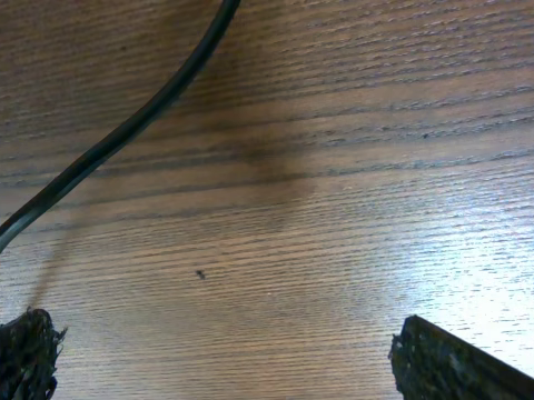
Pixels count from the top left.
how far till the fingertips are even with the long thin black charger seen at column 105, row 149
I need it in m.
0.050 m.

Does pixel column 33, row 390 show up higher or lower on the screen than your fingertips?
Pixel column 33, row 390 is lower in the photo.

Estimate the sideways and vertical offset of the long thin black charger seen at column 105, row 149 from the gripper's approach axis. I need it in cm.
Shift 4.4 cm left and 3.4 cm up.

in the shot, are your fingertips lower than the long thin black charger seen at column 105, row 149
Yes.

